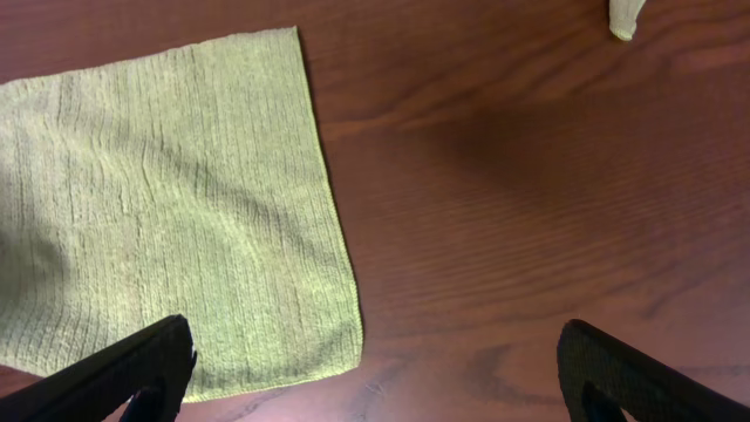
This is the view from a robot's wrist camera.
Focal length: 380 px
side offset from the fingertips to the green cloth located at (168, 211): Left by 172 millimetres.
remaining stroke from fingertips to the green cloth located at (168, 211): 214 millimetres.
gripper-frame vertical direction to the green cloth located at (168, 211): Down.
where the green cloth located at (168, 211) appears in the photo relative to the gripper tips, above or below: Above.
